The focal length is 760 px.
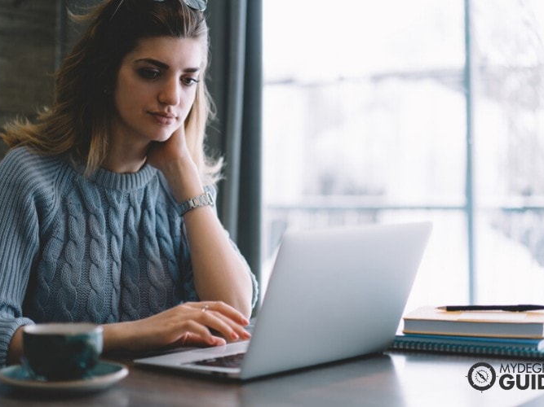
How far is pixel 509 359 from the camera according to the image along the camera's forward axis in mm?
1091

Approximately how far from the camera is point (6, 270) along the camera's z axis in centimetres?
138

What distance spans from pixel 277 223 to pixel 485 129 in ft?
3.18

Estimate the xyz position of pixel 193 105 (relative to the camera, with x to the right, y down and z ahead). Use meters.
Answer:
(-0.19, -0.24, 1.83)

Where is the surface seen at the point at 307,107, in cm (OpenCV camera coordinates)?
(14, -38, 302)

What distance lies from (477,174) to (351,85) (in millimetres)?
626

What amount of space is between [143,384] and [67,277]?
2.14 feet

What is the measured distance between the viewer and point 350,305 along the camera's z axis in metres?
1.05

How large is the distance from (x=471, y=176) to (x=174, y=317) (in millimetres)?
1575

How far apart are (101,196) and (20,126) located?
239mm

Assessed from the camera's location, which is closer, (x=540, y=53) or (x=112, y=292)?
(x=112, y=292)

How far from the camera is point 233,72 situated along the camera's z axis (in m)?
2.72

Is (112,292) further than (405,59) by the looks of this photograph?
No

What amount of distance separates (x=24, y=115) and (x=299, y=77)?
1.18m

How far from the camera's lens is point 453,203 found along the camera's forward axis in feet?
8.80

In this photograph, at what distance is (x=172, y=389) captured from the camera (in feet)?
2.91

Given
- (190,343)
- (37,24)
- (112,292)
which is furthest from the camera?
(37,24)

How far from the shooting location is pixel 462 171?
2612mm

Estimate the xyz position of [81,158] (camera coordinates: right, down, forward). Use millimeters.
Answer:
(-407, -97, 1617)

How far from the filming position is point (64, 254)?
1521 mm

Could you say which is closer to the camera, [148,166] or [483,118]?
[148,166]

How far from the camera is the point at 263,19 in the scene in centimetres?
276

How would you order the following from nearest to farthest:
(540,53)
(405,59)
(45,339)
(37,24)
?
(45,339), (540,53), (405,59), (37,24)
